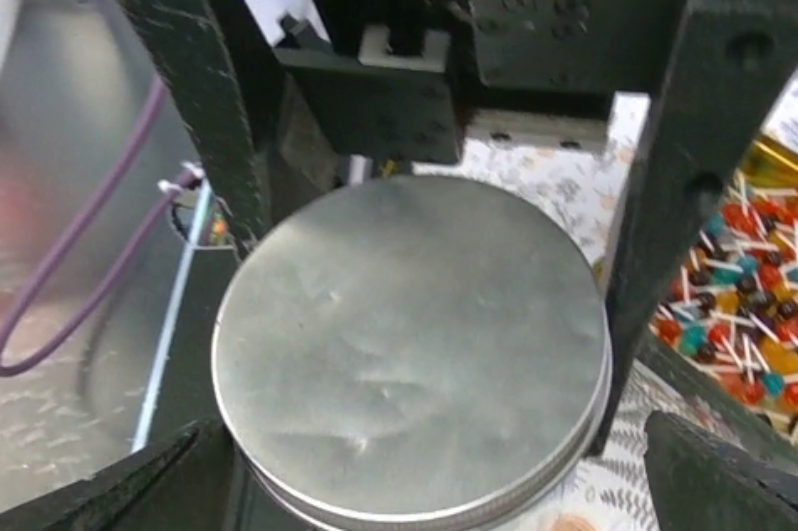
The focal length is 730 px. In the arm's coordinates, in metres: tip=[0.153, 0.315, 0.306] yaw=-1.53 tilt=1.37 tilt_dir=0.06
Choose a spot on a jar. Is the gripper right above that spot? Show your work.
Jar: at (411, 345)
Where the gripper would land: (437, 430)
Error right in the picture ~ -0.004 m
Error up in the picture ~ 0.014 m
Picture right, in the arm's axes = (cos(yaw), sin(yaw)) = (cos(-1.53), sin(-1.53)) = (0.041, -0.999)
Picture up, in the arm's axes = (-sin(yaw), cos(yaw)) = (0.999, 0.041)
Move = error right * picture right + error up * picture up = -0.004 * (0.041, -0.999) + 0.014 * (0.999, 0.041) = (0.014, 0.005) m
Target = tip + move = (0.153, 0.315) + (0.014, 0.005) = (0.167, 0.320) m
Distance to move = sqrt(0.014**2 + 0.005**2) = 0.015 m
Lined up (within 0.02 m)? 0.015 < 0.02, so yes
